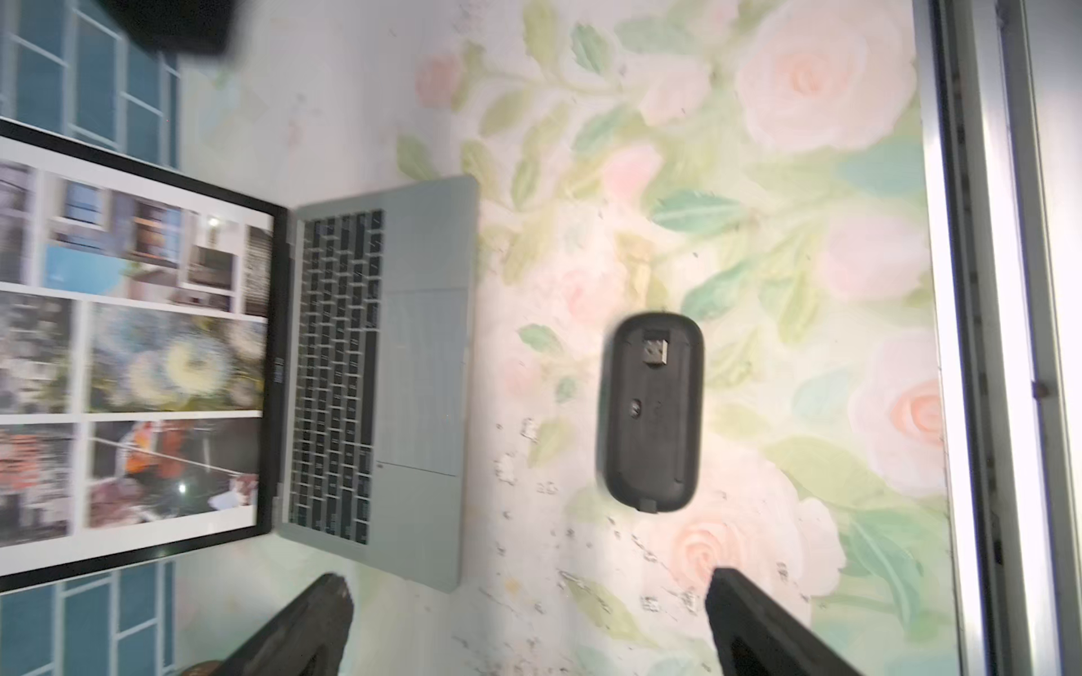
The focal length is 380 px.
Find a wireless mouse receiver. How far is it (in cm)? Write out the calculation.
Position in the image: (655, 355)
Edge pixels: (603, 410), (701, 414)
Size in the image = √((701 - 603)² + (414 - 410)²) = 98 px
Actual size ≈ 5.6 cm
Depth = focal length × actual size / size in the image = 380 × 5.6 / 98 = 21.7 cm
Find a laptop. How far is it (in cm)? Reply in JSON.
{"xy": [245, 400], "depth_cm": 34.6}
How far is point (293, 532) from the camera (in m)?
0.358
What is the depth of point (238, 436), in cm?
34.3
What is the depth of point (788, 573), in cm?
21.5
